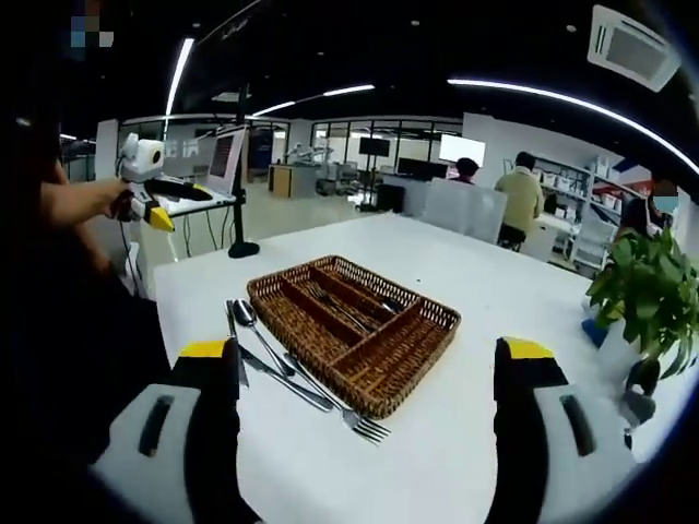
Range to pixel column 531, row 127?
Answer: 366.6 cm
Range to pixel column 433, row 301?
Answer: 42.4 cm
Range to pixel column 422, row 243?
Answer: 88.9 cm
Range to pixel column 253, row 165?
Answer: 557.3 cm
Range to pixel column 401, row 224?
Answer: 113.1 cm
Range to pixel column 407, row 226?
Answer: 110.9 cm
